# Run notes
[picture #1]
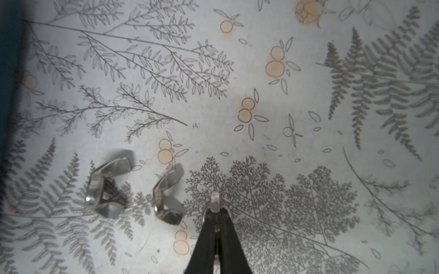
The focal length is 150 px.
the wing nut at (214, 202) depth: 105 millimeters
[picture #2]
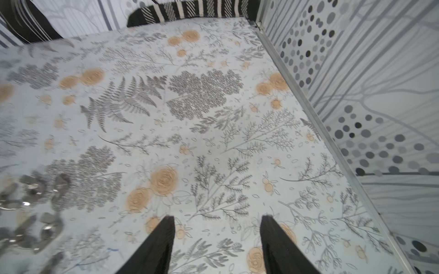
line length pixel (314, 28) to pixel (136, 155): 394 millimeters
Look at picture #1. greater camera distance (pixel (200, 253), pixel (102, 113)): pixel (102, 113)
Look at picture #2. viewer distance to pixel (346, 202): 230 millimeters
